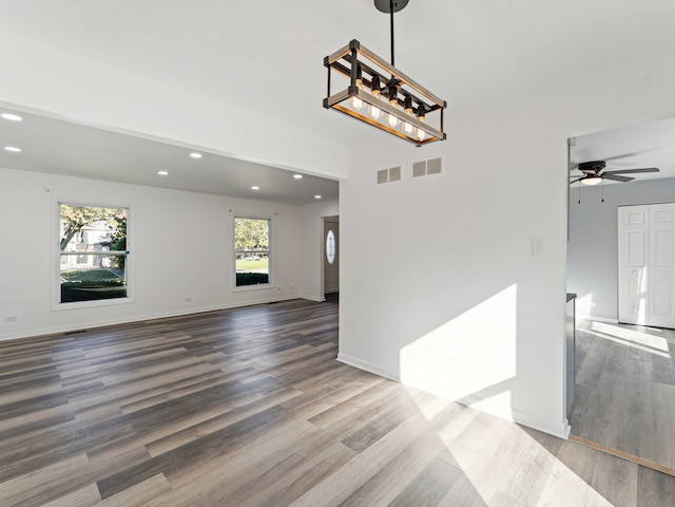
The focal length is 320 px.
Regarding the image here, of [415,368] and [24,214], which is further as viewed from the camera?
[24,214]

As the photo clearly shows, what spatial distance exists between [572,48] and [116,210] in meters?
6.83

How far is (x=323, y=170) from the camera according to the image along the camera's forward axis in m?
3.58

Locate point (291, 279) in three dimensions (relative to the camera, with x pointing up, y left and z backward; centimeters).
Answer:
(-69, 123, -870)

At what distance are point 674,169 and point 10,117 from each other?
8.19 m

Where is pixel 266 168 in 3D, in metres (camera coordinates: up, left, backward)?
(1.22, 1.02, -4.64)

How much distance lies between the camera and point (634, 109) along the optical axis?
82.7 inches

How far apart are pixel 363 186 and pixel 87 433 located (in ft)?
10.8

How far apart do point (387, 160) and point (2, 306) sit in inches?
236

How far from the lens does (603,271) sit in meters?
6.02

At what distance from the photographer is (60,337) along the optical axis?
498cm

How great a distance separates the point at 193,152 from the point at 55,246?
334 cm

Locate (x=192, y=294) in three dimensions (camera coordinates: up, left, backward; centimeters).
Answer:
(-86, 308, -688)

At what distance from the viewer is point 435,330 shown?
3092mm

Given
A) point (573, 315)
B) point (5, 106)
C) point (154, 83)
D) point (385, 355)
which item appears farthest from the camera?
point (385, 355)

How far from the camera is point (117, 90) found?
7.33 feet

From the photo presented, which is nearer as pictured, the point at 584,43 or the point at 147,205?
the point at 584,43

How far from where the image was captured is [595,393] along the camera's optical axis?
122 inches

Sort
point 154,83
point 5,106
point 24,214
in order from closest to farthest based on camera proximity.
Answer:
1. point 5,106
2. point 154,83
3. point 24,214

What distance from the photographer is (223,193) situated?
7000 millimetres

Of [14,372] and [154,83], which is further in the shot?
[14,372]

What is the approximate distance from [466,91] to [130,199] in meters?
5.97

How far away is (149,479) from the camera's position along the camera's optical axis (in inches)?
76.3
